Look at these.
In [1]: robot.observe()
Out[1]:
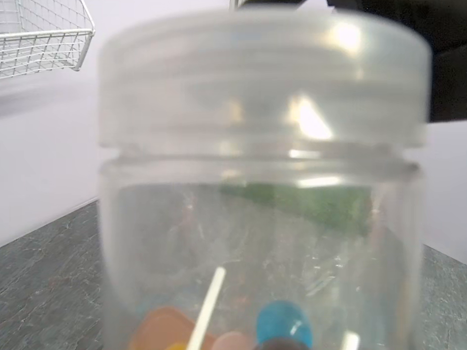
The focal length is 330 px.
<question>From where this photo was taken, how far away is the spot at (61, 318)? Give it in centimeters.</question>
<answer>Roughly 42.3 cm.</answer>
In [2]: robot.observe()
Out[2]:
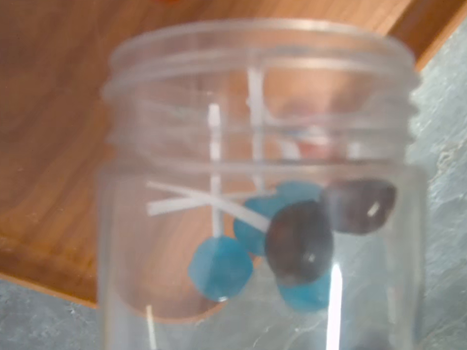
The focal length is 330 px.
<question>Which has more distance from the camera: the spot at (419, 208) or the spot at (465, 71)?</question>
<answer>The spot at (419, 208), I'd say.</answer>
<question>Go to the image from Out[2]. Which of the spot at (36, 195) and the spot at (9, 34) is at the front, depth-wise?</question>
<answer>Should be the spot at (9, 34).</answer>
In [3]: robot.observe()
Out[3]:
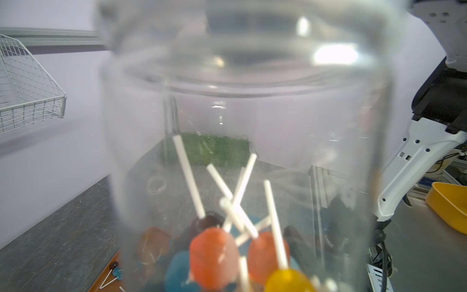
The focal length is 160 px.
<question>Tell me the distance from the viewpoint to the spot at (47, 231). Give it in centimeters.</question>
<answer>Maybe 40.1 cm.</answer>
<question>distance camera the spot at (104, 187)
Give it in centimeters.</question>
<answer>Somewhere near 52.2 cm.</answer>
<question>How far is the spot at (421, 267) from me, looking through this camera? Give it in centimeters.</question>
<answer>Approximately 40.5 cm.</answer>
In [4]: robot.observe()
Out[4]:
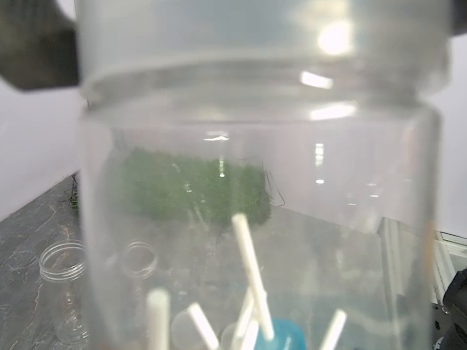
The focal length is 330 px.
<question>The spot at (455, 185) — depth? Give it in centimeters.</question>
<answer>Estimated at 66.0 cm.</answer>
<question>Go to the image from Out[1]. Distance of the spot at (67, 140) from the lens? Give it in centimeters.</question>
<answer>It's 56.1 cm away.</answer>
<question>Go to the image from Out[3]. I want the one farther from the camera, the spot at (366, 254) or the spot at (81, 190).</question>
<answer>It's the spot at (81, 190).</answer>
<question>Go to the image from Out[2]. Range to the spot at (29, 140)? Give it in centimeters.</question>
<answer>The spot at (29, 140) sits about 12.7 cm away.</answer>
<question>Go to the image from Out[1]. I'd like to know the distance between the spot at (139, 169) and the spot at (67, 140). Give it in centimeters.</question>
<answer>Just about 55.5 cm.</answer>
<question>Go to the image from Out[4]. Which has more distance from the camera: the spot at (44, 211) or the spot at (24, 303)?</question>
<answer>The spot at (44, 211) is farther.</answer>
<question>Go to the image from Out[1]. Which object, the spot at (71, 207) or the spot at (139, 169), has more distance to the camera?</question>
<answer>The spot at (71, 207) is further.</answer>
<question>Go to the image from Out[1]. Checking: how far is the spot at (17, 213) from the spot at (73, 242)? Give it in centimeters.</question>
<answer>Around 9.8 cm.</answer>
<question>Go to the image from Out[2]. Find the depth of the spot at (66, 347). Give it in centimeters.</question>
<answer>The spot at (66, 347) sits about 21.0 cm away.</answer>
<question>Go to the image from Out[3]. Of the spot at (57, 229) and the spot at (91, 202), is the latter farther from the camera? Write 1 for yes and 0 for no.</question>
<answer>1</answer>
